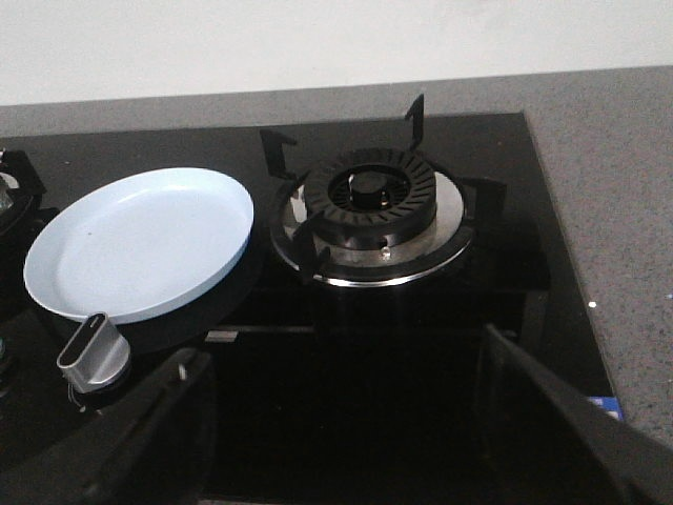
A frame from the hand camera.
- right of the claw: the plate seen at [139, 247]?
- No
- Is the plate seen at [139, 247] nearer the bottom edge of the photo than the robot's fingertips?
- No
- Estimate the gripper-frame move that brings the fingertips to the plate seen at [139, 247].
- 17.1 cm to the left, 9.0 cm down, 31.4 cm forward
